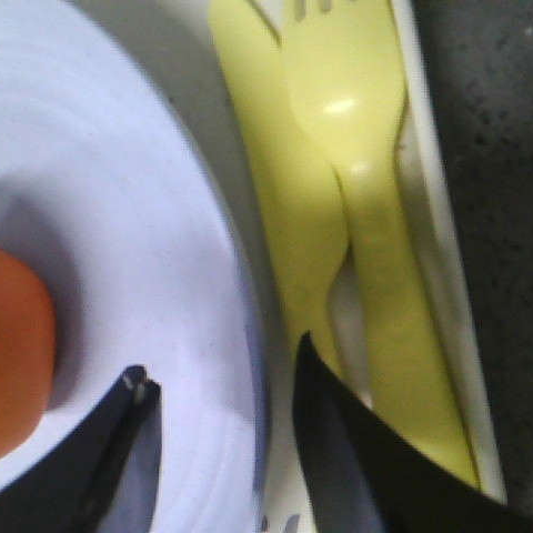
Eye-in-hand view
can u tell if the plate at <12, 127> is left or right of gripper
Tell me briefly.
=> With respect to the fingers, the plate at <12, 127> is located on the left.
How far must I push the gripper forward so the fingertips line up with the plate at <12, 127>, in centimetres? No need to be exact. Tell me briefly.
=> Looking down the gripper's axis, the fingertips are behind the plate at <12, 127> by 8 cm.
